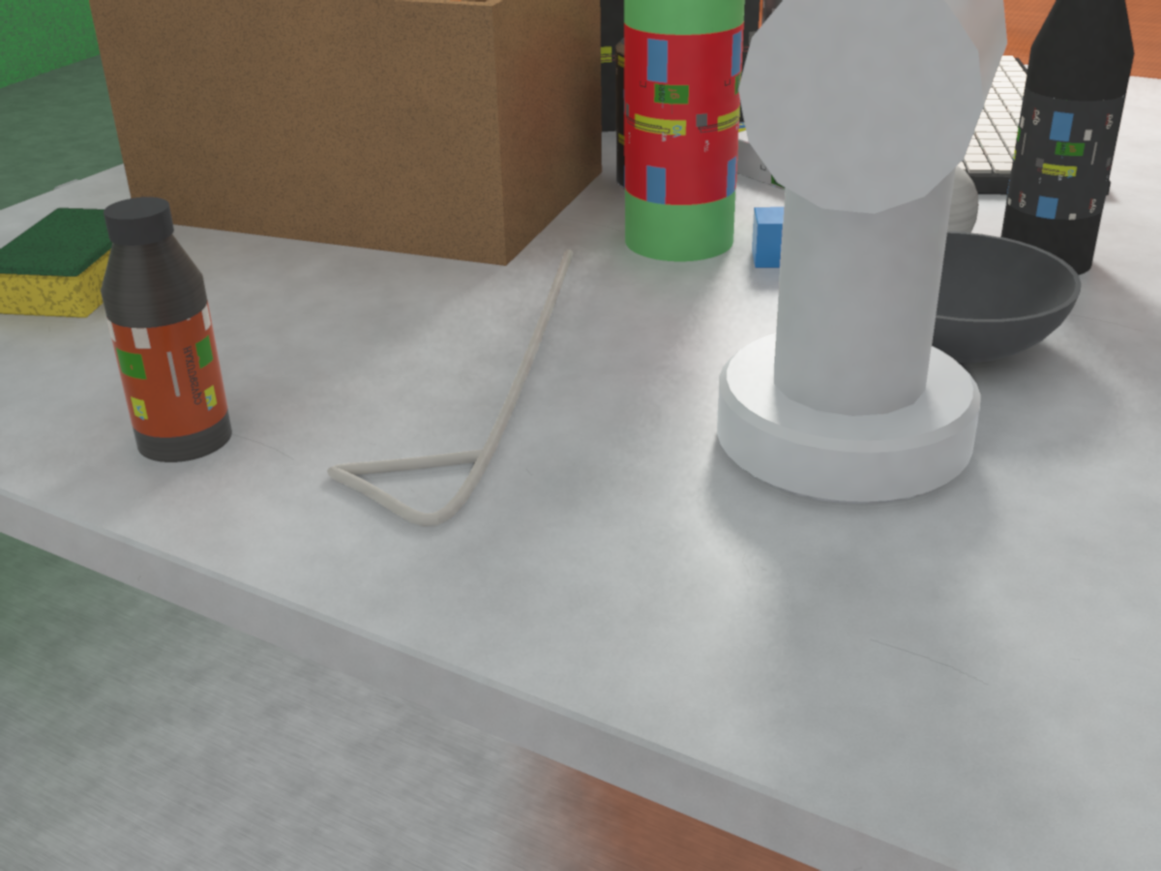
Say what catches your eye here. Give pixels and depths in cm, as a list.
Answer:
- bottle [163,336]: 60.5 cm

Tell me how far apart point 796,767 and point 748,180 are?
62.5 cm

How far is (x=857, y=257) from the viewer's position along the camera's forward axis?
55.7 cm

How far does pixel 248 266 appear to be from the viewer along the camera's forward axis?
85.8 cm

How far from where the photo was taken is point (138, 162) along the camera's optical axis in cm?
91.2

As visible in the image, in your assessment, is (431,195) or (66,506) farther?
(431,195)

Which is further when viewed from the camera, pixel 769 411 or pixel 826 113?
pixel 769 411

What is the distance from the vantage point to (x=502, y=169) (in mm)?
818

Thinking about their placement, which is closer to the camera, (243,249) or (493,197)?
(493,197)

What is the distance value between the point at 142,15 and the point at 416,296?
275mm

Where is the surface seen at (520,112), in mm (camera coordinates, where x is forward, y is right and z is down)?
(832, -39, -213)

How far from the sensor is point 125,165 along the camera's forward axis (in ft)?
3.012

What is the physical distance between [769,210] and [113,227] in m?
0.431

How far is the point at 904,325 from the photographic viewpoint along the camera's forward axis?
577 mm

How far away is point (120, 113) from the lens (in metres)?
0.896

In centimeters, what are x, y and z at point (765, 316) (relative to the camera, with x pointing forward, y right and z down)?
(77.3, 11.4, -7.3)

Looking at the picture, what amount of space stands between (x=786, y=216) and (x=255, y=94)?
0.434 meters

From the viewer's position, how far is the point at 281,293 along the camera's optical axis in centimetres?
81.8
